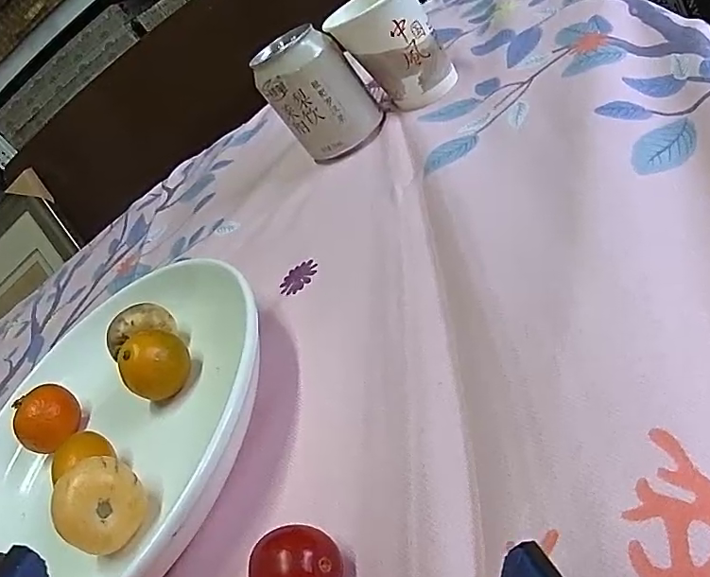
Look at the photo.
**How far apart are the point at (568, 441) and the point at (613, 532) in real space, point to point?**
3.2 centimeters

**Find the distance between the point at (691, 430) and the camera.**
13.9 centimeters

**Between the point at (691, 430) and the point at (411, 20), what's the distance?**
31.9 centimeters

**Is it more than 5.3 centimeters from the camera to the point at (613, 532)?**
yes

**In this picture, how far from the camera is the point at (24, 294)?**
122.8 centimeters

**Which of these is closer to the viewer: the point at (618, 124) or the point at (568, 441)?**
the point at (568, 441)

